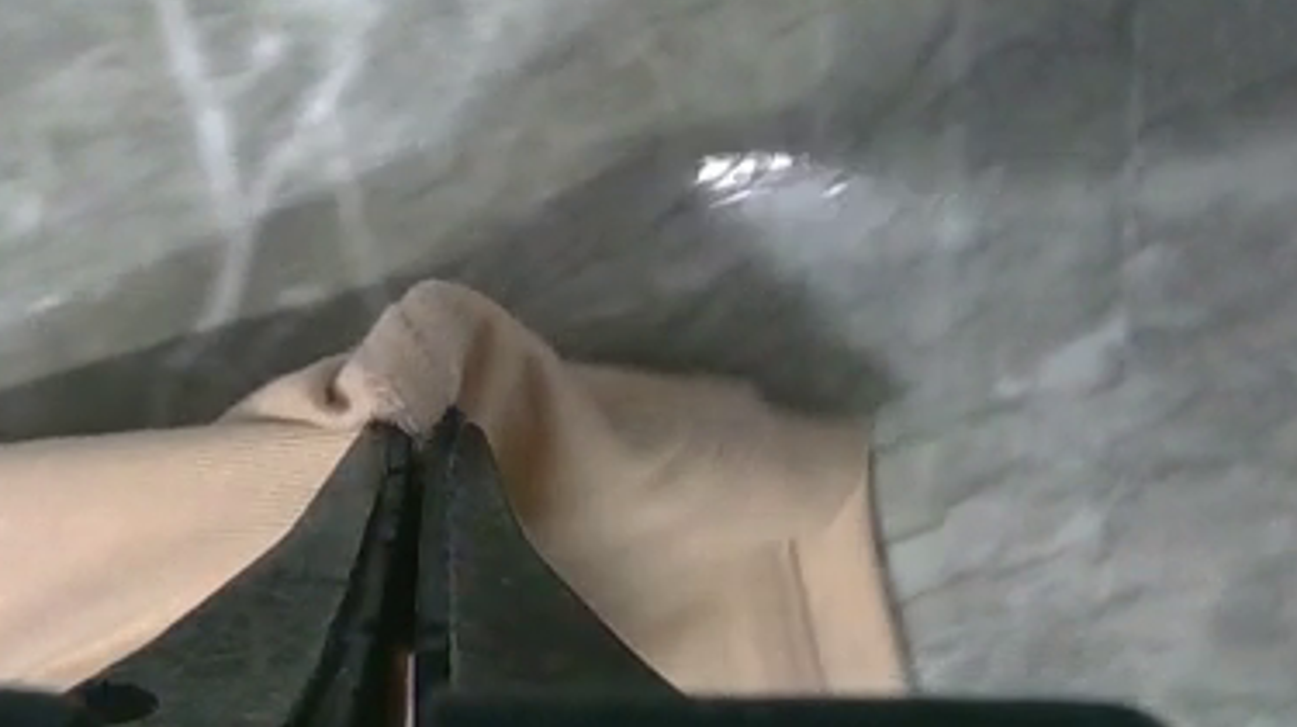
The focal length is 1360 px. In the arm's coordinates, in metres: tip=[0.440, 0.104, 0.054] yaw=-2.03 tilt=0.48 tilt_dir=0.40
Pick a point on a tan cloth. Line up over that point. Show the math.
Tan cloth: pixel (703, 514)
Going straight down, the gripper lands at: (557, 258)
Offset right in the picture ≈ 0.024 m
Offset up in the picture ≈ -0.034 m
Picture right, in the arm's axes = (cos(yaw), sin(yaw)) = (cos(-2.03), sin(-2.03)) = (-0.443, -0.896)
Picture up, in the arm's axes = (-sin(yaw), cos(yaw)) = (0.896, -0.443)
Move = offset right · picture right + offset up · picture up = 0.024 · (-0.443, -0.896) + (-0.034) · (0.896, -0.443) = (-0.041, -0.006) m
New position = tip + move = (0.440, 0.104) + (-0.041, -0.006) = (0.399, 0.098) m
Length of the move = √((-0.041)² + (-0.006)²) = 0.041 m
Already lined up (within 0.02 m)? 0.041 ≥ 0.02, so no
